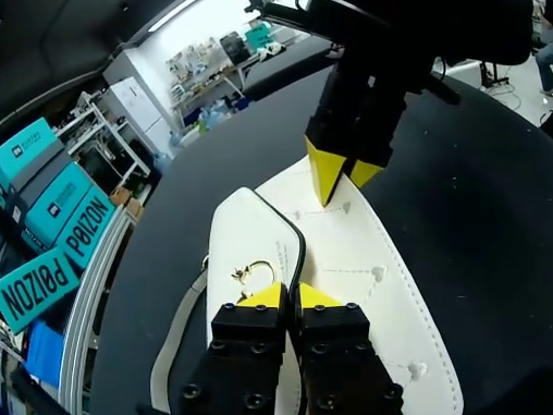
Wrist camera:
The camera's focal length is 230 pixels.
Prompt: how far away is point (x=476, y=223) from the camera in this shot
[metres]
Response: approximately 0.125 m

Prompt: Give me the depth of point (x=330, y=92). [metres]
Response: approximately 0.119 m

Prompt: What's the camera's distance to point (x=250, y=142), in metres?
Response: approximately 0.436 m

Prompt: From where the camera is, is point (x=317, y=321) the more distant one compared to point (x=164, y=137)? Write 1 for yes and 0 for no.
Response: 0

